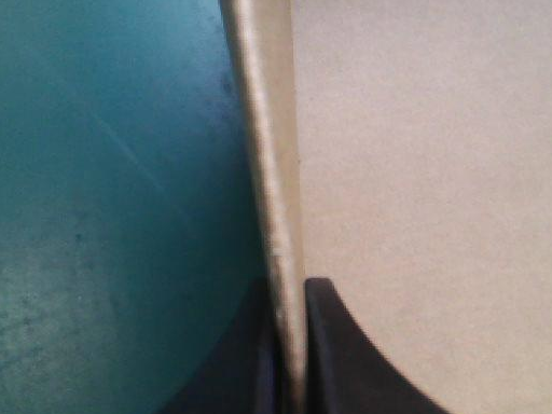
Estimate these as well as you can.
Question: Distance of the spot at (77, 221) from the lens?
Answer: The spot at (77, 221) sits about 7.9in away.

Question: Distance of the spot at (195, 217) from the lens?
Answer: The spot at (195, 217) sits about 7.9in away.

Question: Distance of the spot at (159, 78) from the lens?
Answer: The spot at (159, 78) sits about 7.6in away.

